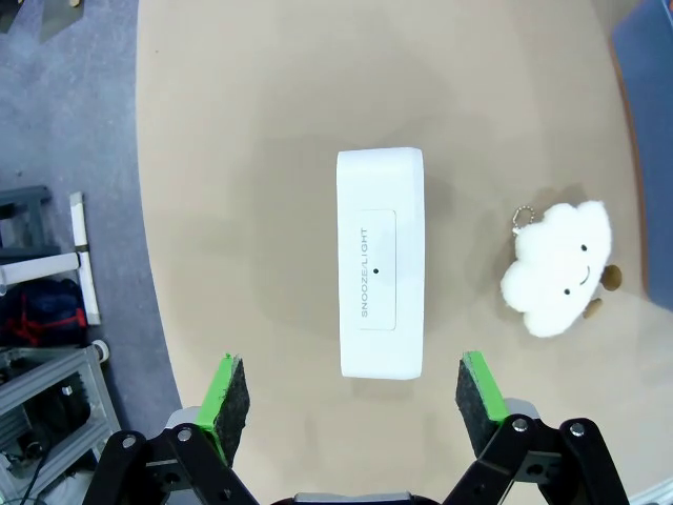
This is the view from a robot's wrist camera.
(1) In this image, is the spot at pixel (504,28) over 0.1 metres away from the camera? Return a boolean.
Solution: True
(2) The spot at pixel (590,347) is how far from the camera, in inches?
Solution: Estimated at 10.4 inches.
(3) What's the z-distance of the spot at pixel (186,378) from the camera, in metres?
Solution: It's about 0.294 metres away.
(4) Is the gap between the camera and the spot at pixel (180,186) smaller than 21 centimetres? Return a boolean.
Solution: False
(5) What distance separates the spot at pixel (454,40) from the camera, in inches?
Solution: 9.7 inches, roughly.
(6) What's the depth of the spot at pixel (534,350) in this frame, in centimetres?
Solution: About 26.9 centimetres.
